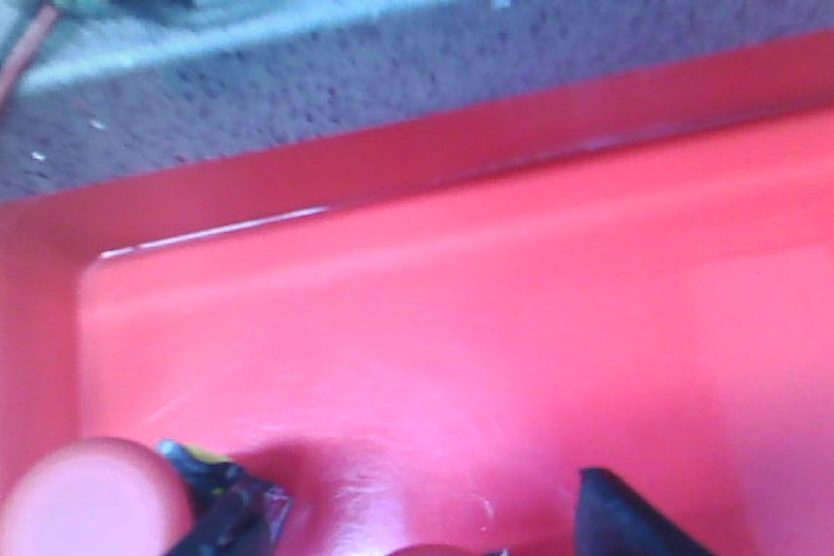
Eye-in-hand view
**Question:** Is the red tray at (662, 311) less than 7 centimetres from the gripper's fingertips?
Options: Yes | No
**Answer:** No

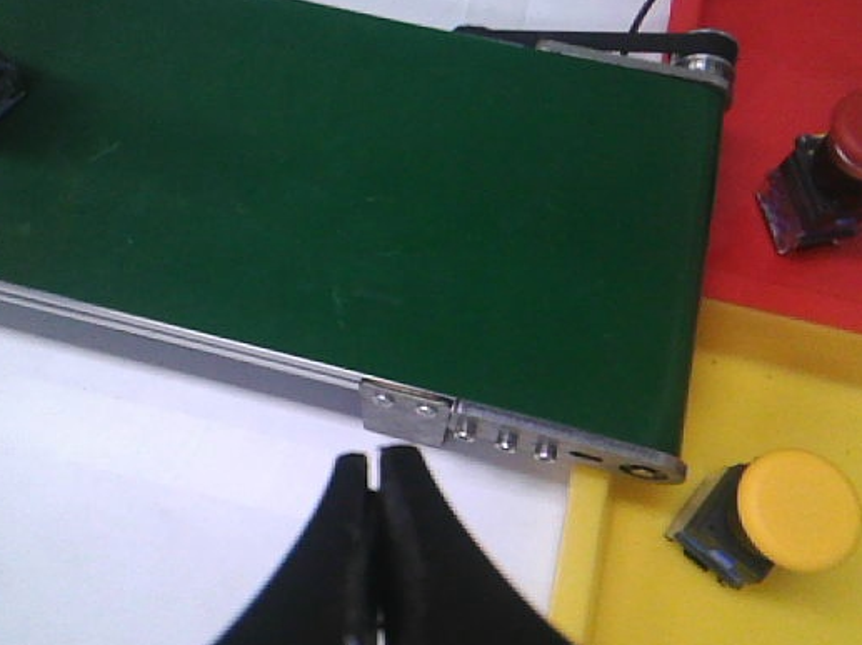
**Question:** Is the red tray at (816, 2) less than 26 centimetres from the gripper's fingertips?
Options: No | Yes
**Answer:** No

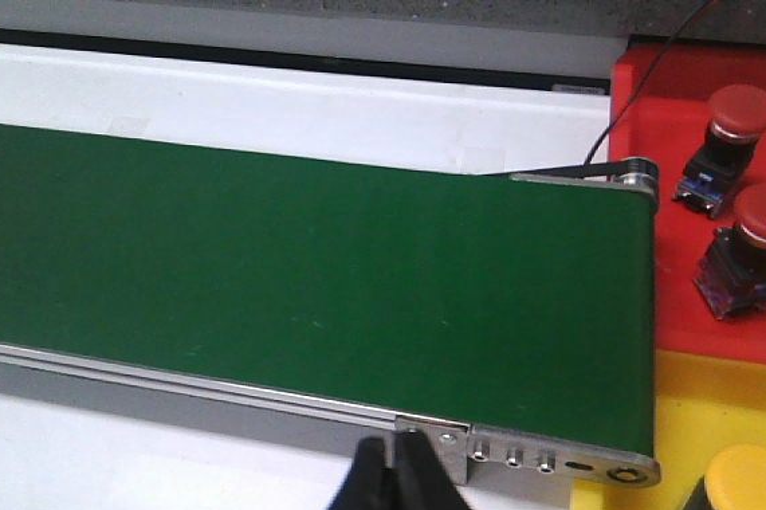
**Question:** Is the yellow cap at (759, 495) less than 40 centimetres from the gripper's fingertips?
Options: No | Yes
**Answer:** Yes

